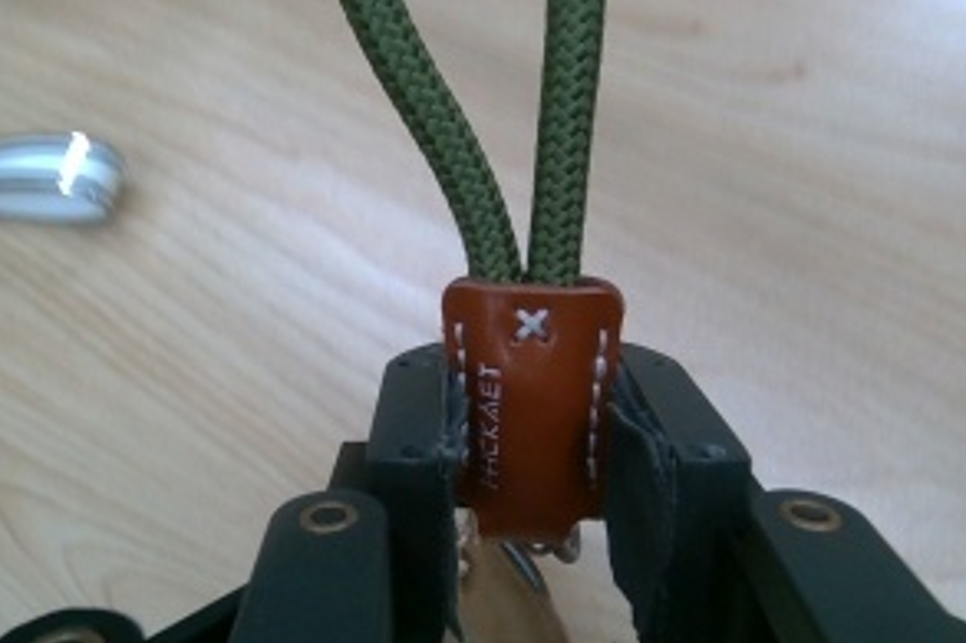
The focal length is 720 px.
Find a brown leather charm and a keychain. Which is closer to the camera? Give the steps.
Brown leather charm: at (532, 337), depth ~ 8.4 cm
Keychain: at (37, 176), depth ~ 20.7 cm
Depths: 8.4 < 20.7
Closer to the camera: brown leather charm
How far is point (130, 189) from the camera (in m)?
0.227
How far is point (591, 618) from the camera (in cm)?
17.4
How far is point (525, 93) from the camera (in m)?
0.221
